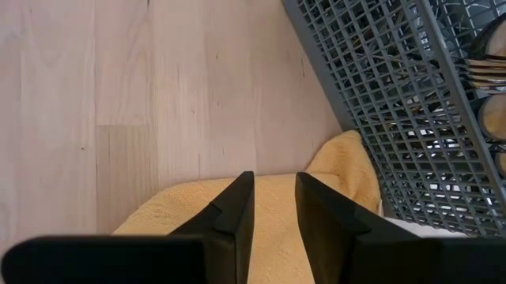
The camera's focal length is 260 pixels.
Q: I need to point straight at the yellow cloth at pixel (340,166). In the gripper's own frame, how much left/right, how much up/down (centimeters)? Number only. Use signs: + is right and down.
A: (+8.8, +7.2)
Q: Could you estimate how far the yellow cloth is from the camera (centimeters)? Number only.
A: 28.6
